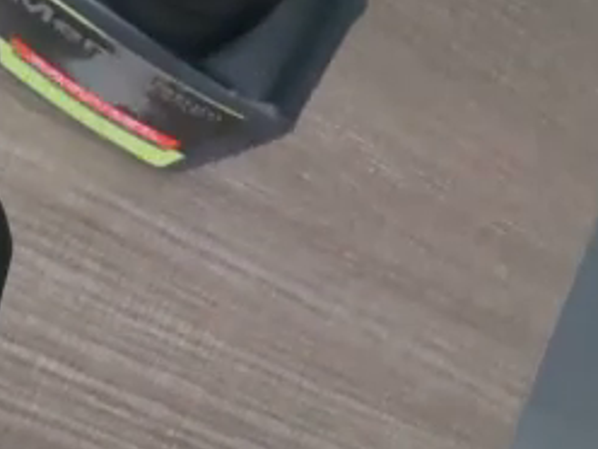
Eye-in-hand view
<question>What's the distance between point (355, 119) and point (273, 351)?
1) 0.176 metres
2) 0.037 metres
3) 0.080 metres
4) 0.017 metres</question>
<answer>3)</answer>
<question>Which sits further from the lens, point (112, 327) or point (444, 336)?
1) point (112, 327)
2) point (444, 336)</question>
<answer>2)</answer>
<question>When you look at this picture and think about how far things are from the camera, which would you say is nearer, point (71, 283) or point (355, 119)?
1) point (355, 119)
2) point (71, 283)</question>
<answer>2)</answer>
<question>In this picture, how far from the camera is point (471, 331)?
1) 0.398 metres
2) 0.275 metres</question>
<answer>2)</answer>
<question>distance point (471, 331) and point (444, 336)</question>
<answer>0.010 metres</answer>
